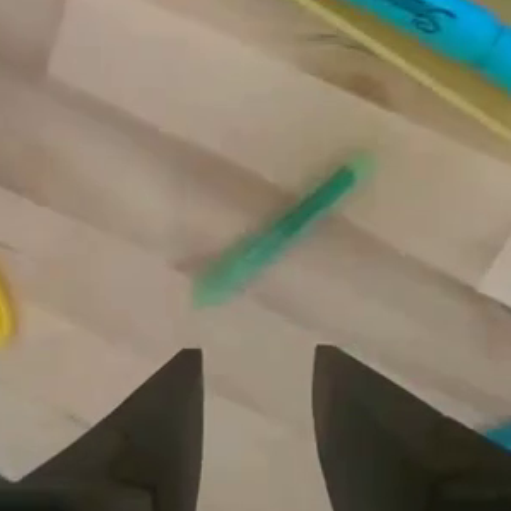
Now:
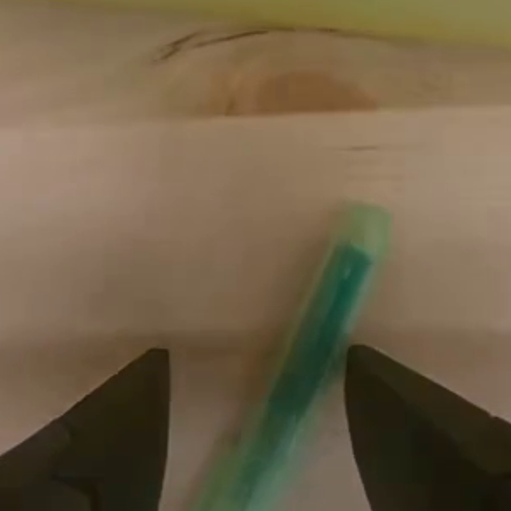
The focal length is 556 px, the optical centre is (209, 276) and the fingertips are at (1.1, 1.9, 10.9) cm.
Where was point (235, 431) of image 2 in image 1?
[252, 231]
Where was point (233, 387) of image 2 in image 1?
[261, 210]
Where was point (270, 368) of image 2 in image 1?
[285, 208]
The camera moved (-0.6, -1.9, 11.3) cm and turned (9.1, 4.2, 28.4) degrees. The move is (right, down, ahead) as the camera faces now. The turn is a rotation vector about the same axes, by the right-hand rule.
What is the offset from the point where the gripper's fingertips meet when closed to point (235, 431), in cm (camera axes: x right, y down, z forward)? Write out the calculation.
Match in image 1: (252, 231)
Lens distortion: small
Without the rotation = (252, 231) rotated by (-9.1, -4.2, -28.4) degrees = (208, 311)
Parallax in y = 311 - 431 = -120 px
Pixels from centre = 311 - 276 = 35 px
Depth = (focal length * move down - pixels from centre * move ahead) / parallax = (556 * (-1.9) - 35 * 11.3) / (-120) = (-1056.4 - 395.5) / (-120) = -1451.9 / (-120) = 12.1 cm
Right of the camera = (x - centre x) * depth / focal length = (235 - 209) * 12.1 / 556 = 0.6 cm
Down from the camera = (y - centre y) * depth / focal length = (431 - 276) * 12.1 / 556 = 3.4 cm
From the fingertips = (right, down, depth) - fingertips = (0.6, 3.4, 12.1) - (1.1, 1.9, 10.9) = (-0.5, 1.5, 1.2) cm
Would the fingertips close on that exact spot? no
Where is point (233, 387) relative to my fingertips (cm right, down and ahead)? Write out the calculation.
Match in image 1: (261, 210)
Lens distortion: small
Without the rotation = (261, 210) rotated by (-9.1, -4.2, -28.4) degrees = (206, 288)
Parallax in y = 288 - 387 = -99 px
Pixels from centre = 288 - 276 = 12 px
Depth = (focal length * move down - pixels from centre * move ahead) / parallax = (556 * (-1.9) - 12 * 11.3) / (-99) = (-1056.4 - 135.6) / (-99) = -1192 / (-99) = 12.0 cm
Right of the camera = (x - centre x) * depth / focal length = (233 - 209) * 12.0 / 556 = 0.5 cm
Down from the camera = (y - centre y) * depth / focal length = (387 - 276) * 12.0 / 556 = 2.4 cm
From the fingertips = (right, down, depth) - fingertips = (0.5, 2.4, 12.0) - (1.1, 1.9, 10.9) = (-0.6, 0.5, 1.1) cm
Would the fingertips close on that exact spot? maybe
